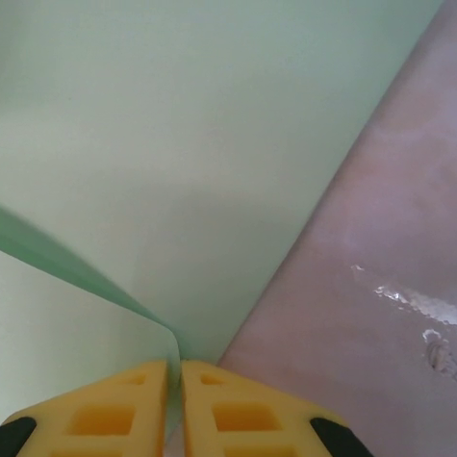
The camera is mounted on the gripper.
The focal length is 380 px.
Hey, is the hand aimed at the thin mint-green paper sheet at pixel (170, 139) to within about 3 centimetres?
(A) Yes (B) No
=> B
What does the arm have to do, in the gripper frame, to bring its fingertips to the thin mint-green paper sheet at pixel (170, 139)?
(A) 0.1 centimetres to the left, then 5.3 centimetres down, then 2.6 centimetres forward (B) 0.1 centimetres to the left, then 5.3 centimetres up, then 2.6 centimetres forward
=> B
